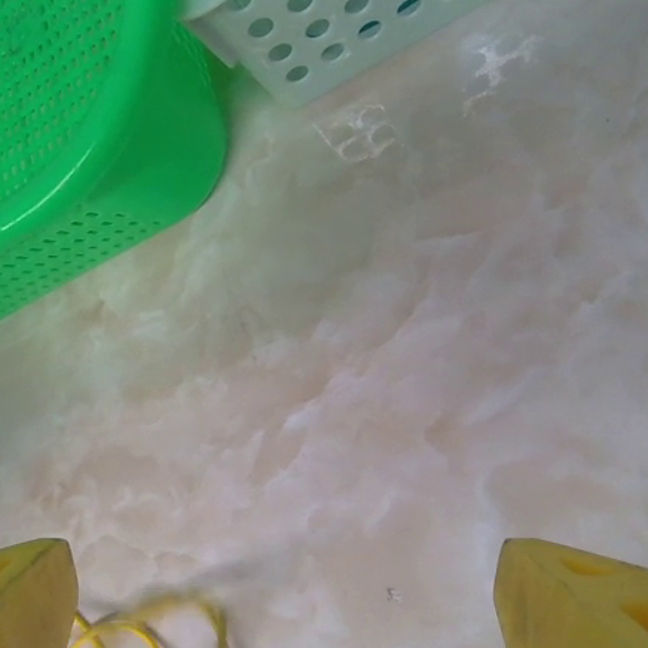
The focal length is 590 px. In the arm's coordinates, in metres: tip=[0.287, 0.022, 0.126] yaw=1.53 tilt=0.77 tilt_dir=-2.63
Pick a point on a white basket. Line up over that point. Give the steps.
White basket: pixel (303, 39)
Spot straight below the gripper: (442, 507)
Offset right in the image ≈ -0.028 m
Offset up in the image ≈ 0.158 m
Image right, in the arm's axes = (cos(yaw), sin(yaw)) = (cos(1.53), sin(1.53)) = (0.041, 0.999)
Image up, in the arm's axes = (-sin(yaw), cos(yaw)) = (-0.999, 0.041)
Move = offset right · image right + offset up · image up = -0.028 · (0.041, 0.999) + 0.158 · (-0.999, 0.041) = (-0.159, -0.021) m
New position = tip + move = (0.287, 0.022) + (-0.159, -0.021) = (0.128, 0.001) m
Length of the move = √((-0.159)² + (-0.021)²) = 0.160 m
Lined up before moving (within 0.02 m)? 0.160 ≥ 0.02, so no
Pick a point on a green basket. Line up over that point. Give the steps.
Green basket: pixel (6, 133)
Spot straight below the gripper: (442, 507)
Offset right in the image ≈ -0.221 m
Offset up in the image ≈ 0.191 m
Image right, in the arm's axes = (cos(yaw), sin(yaw)) = (cos(1.53), sin(1.53)) = (0.041, 0.999)
Image up, in the arm's axes = (-sin(yaw), cos(yaw)) = (-0.999, 0.041)
Move = offset right · image right + offset up · image up = -0.221 · (0.041, 0.999) + 0.191 · (-0.999, 0.041) = (-0.200, -0.213) m
New position = tip + move = (0.287, 0.022) + (-0.200, -0.213) = (0.087, -0.191) m
Length of the move = √((-0.200)² + (-0.213)²) = 0.292 m
Lined up before moving (within 0.02 m)? 0.292 ≥ 0.02, so no
